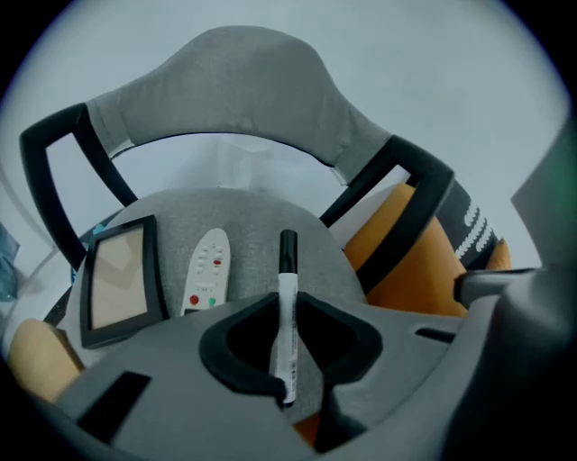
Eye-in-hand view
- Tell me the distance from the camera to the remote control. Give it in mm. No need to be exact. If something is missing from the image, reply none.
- 121 mm
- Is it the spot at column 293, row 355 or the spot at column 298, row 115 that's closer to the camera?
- The spot at column 293, row 355
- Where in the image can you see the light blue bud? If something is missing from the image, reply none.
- none
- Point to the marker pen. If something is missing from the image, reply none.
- column 287, row 338
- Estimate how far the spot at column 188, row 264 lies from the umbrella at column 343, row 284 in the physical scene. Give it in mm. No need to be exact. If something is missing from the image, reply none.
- none
